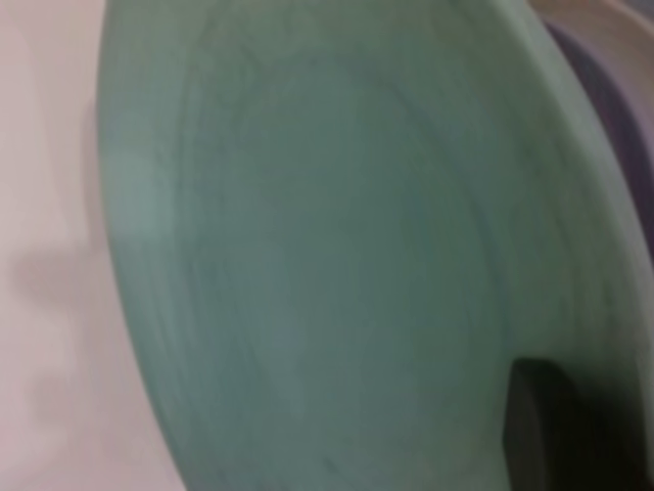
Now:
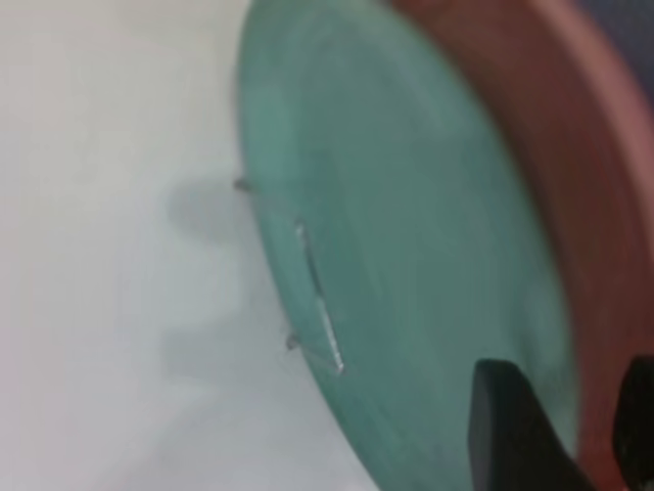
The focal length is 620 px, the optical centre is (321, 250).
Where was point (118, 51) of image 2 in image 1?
[93, 91]
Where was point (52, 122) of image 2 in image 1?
[32, 149]
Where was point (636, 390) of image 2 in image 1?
on the gripper
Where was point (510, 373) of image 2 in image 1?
on the gripper
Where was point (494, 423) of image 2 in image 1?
on the gripper
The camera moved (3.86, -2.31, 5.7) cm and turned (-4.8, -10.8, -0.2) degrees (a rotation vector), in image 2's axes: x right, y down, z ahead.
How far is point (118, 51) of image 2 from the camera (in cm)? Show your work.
Same point in image 1: (93, 91)
Lens distortion: small
With the camera's turn undone = (93, 91) rotated by (4.8, 10.8, 0.2) degrees = (215, 43)
Parallax in x = 215 - 118 = 97 px
Pixels from centre = 215 - 321 = -106 px
Depth = (focal length × move right - pixels from centre × move ahead) / parallax = (620 × 3.86 - (-106) × 5.7) / 97 = (2393.2 - (-604.2)) / 97 = 2997.4 / 97 = 30.9 cm
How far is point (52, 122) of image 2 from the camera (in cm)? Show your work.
Same point in image 1: (32, 149)
Lens distortion: small
With the camera's turn undone = (32, 149) rotated by (4.8, 10.8, 0.2) degrees = (161, 102)
Parallax in x = 161 - 52 = 109 px
Pixels from centre = 161 - 321 = -160 px
Depth = (focal length × move right - pixels from centre × move ahead) / parallax = (620 × 3.86 - (-160) × 5.7) / 109 = (2393.2 - (-912)) / 109 = 3305.2 / 109 = 30.3 cm
